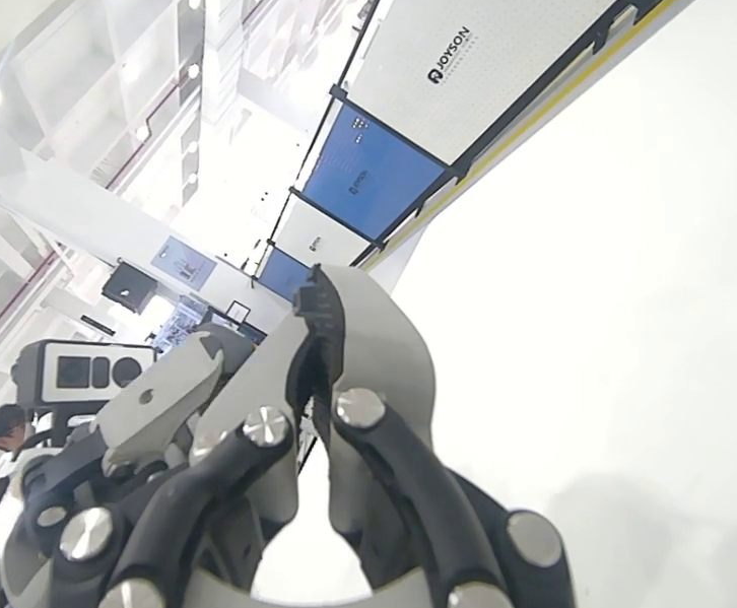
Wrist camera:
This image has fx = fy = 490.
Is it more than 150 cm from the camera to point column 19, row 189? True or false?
true

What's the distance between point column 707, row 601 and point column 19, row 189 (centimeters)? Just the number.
479.4

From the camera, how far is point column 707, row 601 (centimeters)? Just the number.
15.8

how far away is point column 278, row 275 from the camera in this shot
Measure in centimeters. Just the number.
516.0

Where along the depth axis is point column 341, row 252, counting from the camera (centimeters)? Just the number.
450.2

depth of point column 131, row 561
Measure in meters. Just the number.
0.060

